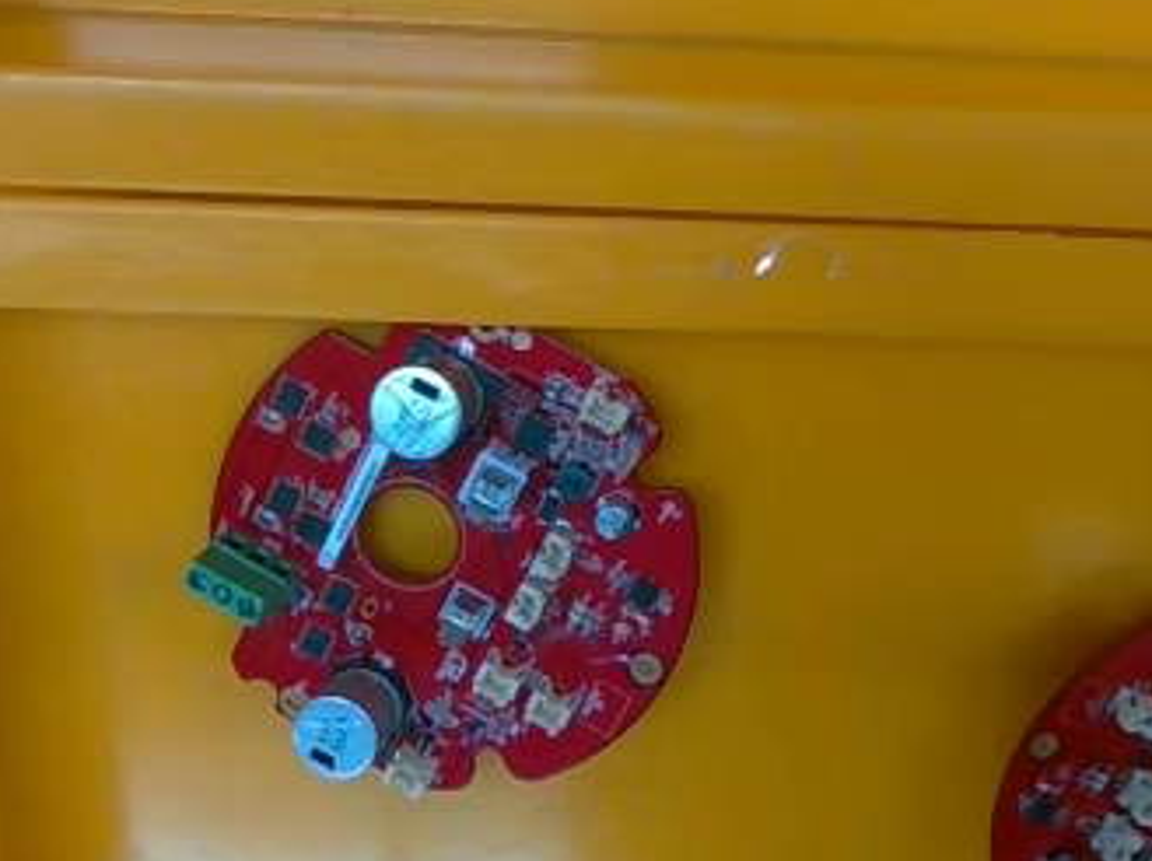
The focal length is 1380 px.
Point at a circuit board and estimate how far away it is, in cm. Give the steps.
Location: (558, 600)
Edge pixels: (247, 409), (661, 685)
Size in pixels = √((661 - 247)² + (685 - 409)²) = 498 px
Actual size ≈ 9.1 cm
Distance = focal length · actual size / size in pixels = 1380 · 9.1 / 498 = 25.2 cm
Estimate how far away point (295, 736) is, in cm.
24.9
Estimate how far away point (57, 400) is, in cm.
25.2
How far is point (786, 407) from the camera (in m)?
0.257
